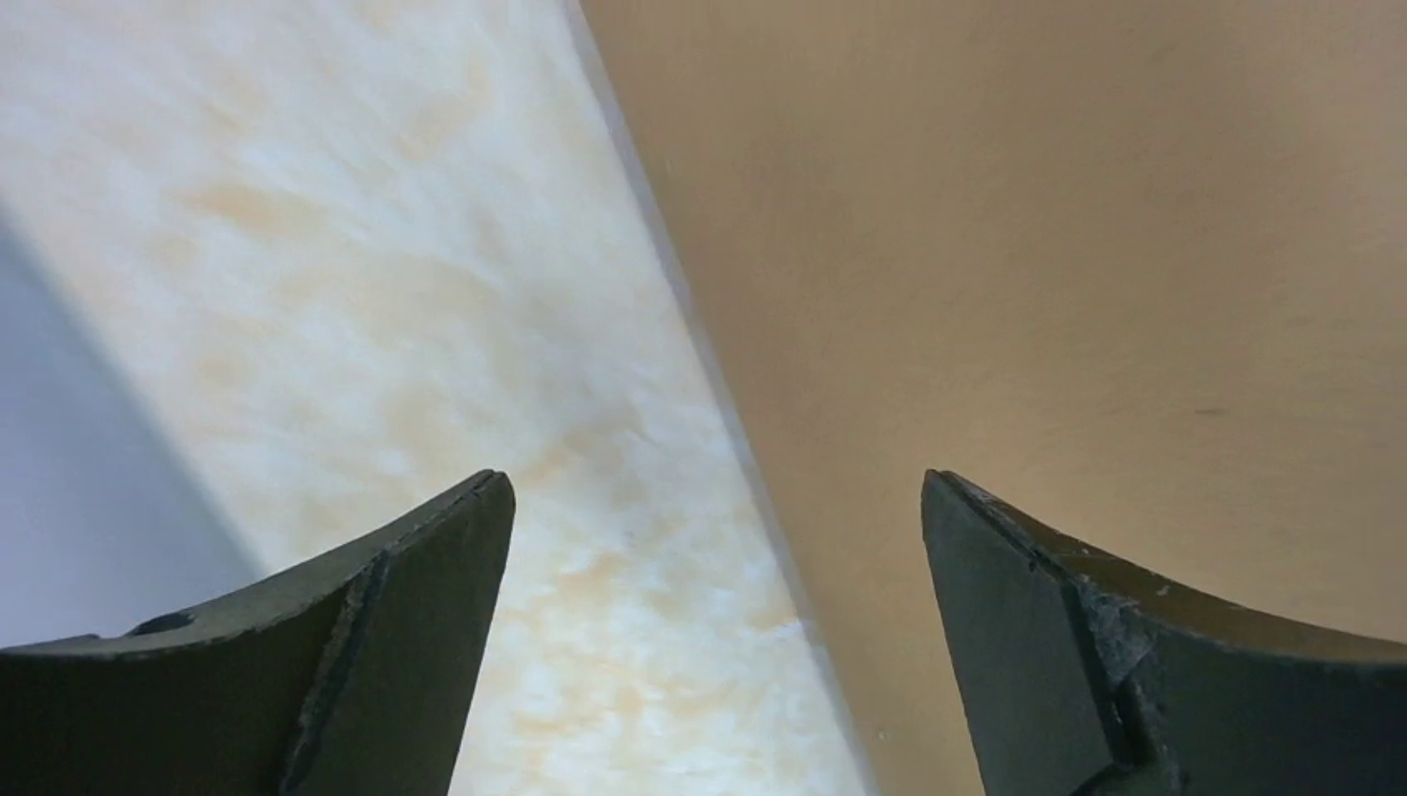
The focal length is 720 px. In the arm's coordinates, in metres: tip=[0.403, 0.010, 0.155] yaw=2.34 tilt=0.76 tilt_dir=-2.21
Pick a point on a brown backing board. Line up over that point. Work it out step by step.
Brown backing board: at (1037, 211)
Going straight down, the gripper lands at: (770, 403)
Gap right in the image ≈ 0.099 m
Gap up in the image ≈ 0.075 m
Image right, in the arm's axes = (cos(yaw), sin(yaw)) = (cos(2.34), sin(2.34)) = (-0.696, 0.718)
Image up, in the arm's axes = (-sin(yaw), cos(yaw)) = (-0.718, -0.696)
Move = gap right · image right + gap up · image up = 0.099 · (-0.696, 0.718) + 0.075 · (-0.718, -0.696) = (-0.123, 0.019) m
New position = tip + move = (0.403, 0.010) + (-0.123, 0.019) = (0.280, 0.029) m
Length of the move = √((-0.123)² + 0.019²) = 0.124 m
Lined up to begin with (within 0.02 m)? 0.124 ≥ 0.02, so no
